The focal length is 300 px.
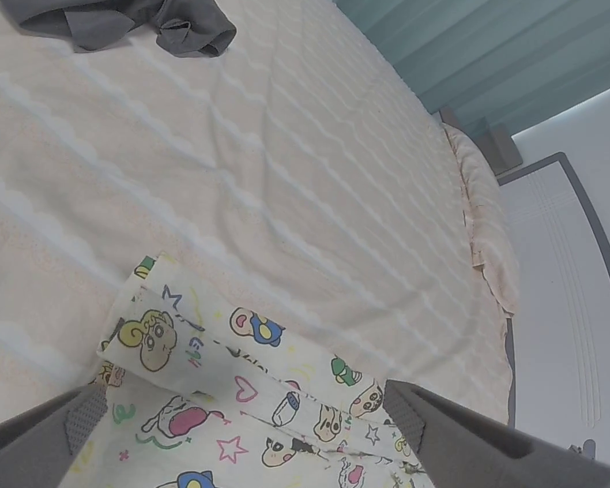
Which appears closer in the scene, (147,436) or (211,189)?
(147,436)

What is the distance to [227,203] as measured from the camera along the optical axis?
0.290 m

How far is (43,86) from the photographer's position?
0.182m

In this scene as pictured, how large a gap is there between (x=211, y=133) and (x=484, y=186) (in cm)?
103.2

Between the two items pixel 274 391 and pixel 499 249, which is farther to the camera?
pixel 499 249

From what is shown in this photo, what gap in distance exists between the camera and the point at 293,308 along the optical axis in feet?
1.022

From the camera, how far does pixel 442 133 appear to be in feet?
3.945

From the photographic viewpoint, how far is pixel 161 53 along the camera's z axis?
0.963ft

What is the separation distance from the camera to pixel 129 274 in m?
0.201

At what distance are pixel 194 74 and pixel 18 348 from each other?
341mm

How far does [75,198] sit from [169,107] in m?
0.148

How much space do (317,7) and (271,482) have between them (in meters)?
1.070

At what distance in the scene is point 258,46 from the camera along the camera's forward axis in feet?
1.443

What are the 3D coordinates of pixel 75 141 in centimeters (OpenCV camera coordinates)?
(-19.0, -8.9, 19.7)

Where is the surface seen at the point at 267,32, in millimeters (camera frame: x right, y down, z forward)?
(-55, -393, 481)

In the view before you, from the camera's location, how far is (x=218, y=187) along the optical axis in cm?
28.8

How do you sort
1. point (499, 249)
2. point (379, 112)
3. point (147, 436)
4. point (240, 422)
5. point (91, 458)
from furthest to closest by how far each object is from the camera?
1. point (499, 249)
2. point (379, 112)
3. point (240, 422)
4. point (147, 436)
5. point (91, 458)

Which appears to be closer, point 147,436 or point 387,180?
point 147,436

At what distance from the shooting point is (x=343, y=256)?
0.406 metres

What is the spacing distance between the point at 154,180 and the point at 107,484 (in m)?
0.240

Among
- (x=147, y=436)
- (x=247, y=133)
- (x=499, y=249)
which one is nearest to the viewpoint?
(x=147, y=436)

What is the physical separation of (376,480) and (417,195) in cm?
57.5

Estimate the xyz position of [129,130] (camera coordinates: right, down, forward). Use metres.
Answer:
(-0.161, -0.109, 0.238)
